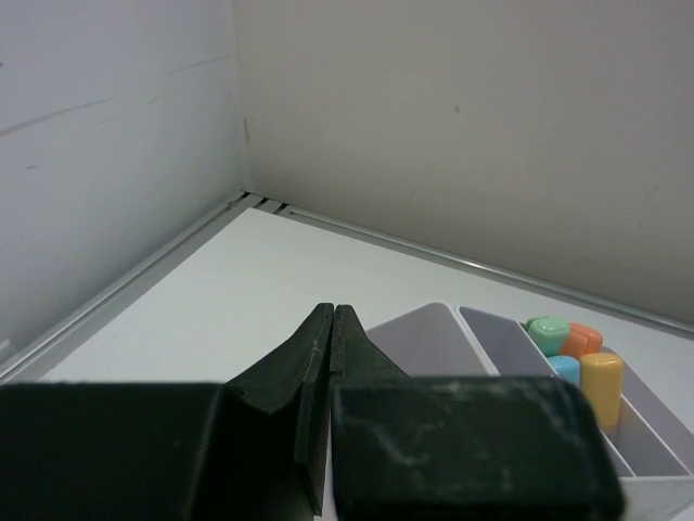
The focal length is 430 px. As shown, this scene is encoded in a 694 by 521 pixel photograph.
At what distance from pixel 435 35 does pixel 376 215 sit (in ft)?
0.750

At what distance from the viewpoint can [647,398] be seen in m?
0.271

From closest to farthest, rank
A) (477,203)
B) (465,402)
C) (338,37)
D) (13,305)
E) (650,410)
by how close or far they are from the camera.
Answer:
(465,402) < (650,410) < (13,305) < (338,37) < (477,203)

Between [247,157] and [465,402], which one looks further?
[247,157]

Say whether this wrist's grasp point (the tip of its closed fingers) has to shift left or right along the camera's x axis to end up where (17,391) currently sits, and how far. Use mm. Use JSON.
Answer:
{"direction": "left", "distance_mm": 21}

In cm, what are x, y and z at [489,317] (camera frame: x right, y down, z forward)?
(7.5, 2.8, 22.8)

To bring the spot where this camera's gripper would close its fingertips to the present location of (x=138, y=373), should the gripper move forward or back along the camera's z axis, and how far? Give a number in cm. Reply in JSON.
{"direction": "forward", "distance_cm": 17.0}

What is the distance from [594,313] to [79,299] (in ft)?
1.673

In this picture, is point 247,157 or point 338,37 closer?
point 338,37

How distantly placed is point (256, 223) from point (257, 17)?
0.774 feet

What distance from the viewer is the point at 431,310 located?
0.216 meters

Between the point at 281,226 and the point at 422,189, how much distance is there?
0.182 metres

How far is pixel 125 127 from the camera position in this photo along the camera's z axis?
1.322 ft

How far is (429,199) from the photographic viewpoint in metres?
0.538

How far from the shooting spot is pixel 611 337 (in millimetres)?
402

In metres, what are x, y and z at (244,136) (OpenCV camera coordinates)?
(-0.144, -0.178, 0.580)

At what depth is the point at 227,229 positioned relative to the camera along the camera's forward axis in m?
0.482

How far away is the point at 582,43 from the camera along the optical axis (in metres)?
0.395

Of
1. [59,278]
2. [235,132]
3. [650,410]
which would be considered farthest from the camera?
[235,132]

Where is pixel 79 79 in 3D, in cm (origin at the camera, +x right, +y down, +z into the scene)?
(-22.5, -15.5, 34.9)

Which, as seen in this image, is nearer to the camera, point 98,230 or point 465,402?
point 465,402

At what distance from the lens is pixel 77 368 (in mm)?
317

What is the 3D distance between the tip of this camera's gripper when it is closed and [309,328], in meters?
0.033

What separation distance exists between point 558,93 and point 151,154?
1.389 ft

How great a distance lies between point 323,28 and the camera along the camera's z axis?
0.467 metres

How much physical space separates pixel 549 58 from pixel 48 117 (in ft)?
1.477

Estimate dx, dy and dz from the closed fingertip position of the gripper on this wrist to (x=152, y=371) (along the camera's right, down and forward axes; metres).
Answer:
(-0.145, 0.064, 0.172)
